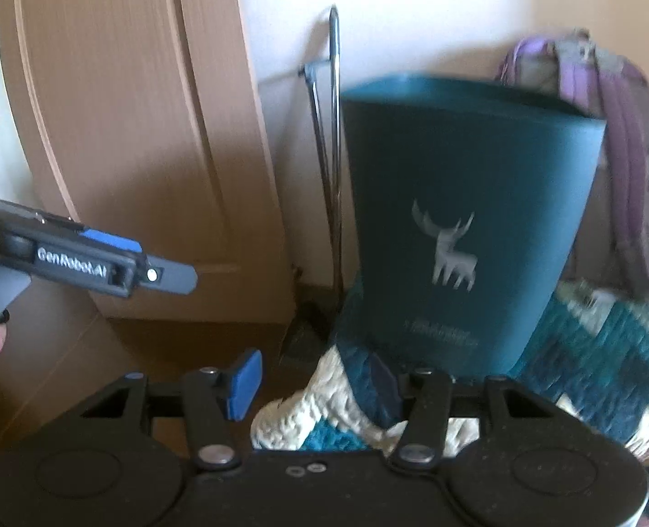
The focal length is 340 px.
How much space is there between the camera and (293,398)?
396 millimetres

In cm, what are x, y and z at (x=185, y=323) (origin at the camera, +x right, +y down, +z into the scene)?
(-46.0, 19.5, 104.5)

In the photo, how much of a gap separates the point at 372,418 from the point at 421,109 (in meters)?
0.312

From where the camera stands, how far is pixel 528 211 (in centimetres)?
20.6

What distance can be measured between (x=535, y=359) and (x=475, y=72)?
0.521 meters

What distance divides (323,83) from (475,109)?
515 millimetres

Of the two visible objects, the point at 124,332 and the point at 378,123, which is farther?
the point at 124,332

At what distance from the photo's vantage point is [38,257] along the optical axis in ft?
0.347

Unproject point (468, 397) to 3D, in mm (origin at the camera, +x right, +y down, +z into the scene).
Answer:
(39, 36, 80)

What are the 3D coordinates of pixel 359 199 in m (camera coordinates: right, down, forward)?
(0.031, -0.057, 0.298)

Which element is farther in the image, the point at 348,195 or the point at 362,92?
the point at 348,195

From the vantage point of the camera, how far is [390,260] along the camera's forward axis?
0.303 m

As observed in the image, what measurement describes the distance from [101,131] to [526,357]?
984mm

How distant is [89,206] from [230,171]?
0.482 meters

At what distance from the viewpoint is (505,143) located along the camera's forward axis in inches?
7.34

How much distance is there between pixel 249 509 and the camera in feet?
0.134

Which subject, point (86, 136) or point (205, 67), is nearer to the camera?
point (205, 67)

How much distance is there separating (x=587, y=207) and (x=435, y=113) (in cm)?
40.4

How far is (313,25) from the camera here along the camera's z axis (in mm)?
577

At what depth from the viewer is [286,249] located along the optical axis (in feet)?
2.808

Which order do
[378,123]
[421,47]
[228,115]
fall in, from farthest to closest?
[228,115] → [421,47] → [378,123]

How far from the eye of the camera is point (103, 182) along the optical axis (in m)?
0.759

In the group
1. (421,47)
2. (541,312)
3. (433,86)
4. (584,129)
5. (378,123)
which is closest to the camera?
(584,129)
